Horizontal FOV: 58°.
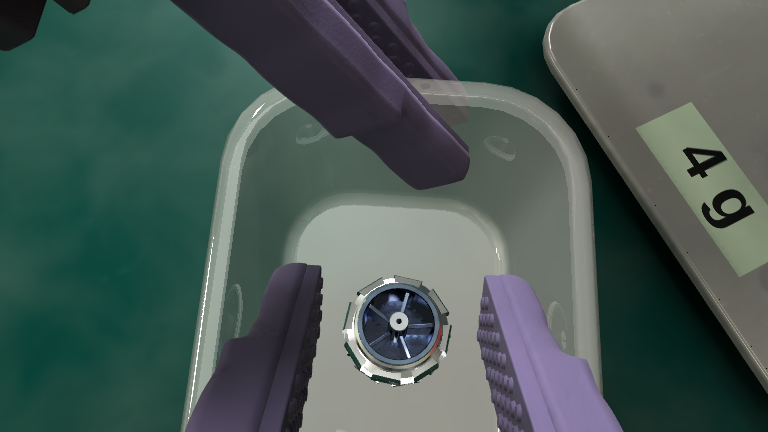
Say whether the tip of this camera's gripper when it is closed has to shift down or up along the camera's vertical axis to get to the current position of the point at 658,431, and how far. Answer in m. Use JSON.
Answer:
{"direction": "down", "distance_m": 0.049}

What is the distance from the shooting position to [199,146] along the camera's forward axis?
0.257 meters

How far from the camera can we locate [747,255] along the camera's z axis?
0.750 ft

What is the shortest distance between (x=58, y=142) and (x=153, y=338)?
0.273ft

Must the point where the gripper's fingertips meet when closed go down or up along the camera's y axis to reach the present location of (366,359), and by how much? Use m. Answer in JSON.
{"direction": "down", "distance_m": 0.019}

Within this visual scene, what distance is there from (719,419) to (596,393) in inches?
5.40

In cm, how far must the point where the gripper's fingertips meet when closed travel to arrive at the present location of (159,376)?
10.3

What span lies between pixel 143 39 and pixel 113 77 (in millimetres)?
20

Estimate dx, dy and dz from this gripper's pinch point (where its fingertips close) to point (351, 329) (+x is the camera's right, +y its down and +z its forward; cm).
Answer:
(-1.3, 1.1, 2.8)

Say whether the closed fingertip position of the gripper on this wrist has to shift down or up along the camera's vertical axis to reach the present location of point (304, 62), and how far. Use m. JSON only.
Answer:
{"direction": "up", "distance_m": 0.051}

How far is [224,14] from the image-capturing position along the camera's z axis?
0.129 metres

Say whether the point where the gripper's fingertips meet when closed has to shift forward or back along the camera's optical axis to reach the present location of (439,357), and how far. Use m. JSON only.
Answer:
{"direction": "forward", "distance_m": 0.032}

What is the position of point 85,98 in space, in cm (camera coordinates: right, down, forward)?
(-11.2, -4.4, 26.3)

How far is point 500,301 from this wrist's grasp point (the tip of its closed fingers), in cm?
2.7

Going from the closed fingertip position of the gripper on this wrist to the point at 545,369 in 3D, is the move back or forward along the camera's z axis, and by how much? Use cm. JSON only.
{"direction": "back", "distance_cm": 4.4}

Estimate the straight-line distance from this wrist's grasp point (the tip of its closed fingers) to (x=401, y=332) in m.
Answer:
0.025

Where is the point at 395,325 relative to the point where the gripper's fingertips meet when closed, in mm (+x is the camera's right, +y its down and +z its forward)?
(-1, 9, 21)

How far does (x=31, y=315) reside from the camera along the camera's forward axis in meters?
0.233

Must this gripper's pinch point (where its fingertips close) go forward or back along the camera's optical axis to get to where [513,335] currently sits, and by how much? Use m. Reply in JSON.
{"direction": "back", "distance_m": 0.031}

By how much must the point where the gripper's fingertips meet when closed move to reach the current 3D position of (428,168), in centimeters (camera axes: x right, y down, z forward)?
(0.8, -3.3, 1.5)
